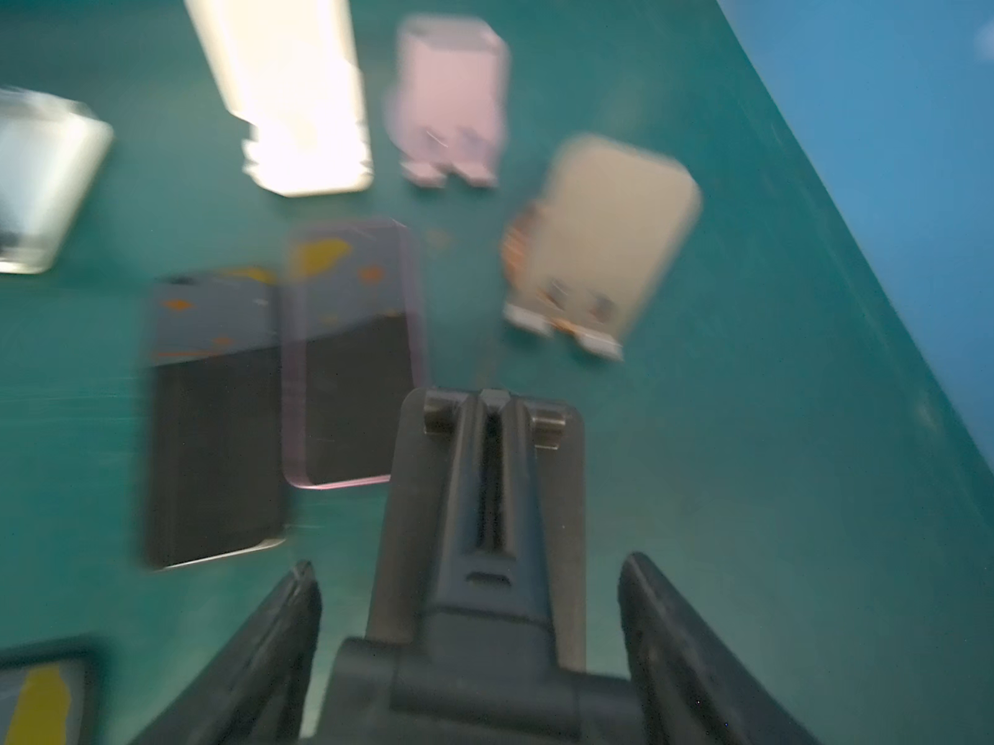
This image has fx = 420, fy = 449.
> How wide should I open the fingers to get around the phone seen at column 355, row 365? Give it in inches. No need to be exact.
3 inches.
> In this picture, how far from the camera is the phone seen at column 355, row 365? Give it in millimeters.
239 millimeters.
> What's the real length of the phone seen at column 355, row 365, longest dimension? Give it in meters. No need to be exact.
0.15 meters.
